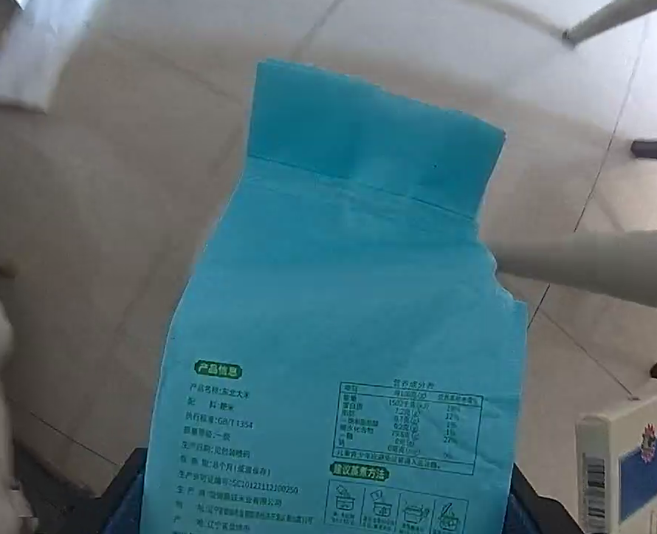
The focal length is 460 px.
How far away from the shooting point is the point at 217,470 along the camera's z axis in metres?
0.09

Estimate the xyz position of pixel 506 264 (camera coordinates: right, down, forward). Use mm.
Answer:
(241, -8, 583)

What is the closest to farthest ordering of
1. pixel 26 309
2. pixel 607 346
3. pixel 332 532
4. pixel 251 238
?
pixel 332 532
pixel 251 238
pixel 26 309
pixel 607 346

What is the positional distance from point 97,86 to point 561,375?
986mm

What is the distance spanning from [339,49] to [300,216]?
68.2 cm

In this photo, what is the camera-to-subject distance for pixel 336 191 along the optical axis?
119 mm

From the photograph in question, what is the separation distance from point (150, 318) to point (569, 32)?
0.99 meters

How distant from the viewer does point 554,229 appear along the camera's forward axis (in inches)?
30.87

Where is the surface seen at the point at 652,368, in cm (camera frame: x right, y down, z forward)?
(76.9, 20.8, 84.8)

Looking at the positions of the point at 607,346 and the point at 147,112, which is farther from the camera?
the point at 607,346

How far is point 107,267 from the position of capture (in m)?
0.64

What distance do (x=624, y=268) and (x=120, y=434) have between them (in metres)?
0.73

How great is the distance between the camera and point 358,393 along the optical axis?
98 millimetres

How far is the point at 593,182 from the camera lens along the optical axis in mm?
804

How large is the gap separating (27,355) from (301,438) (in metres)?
0.71

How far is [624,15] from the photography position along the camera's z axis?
24.30 inches

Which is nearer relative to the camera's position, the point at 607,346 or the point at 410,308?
the point at 410,308

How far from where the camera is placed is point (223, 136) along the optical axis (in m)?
0.67

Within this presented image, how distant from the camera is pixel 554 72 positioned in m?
0.78

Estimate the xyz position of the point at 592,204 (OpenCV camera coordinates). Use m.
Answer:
(0.532, -0.143, 0.804)

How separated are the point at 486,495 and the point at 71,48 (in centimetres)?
81.5

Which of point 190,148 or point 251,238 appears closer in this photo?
point 251,238

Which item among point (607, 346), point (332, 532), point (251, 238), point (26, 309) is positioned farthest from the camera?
point (607, 346)
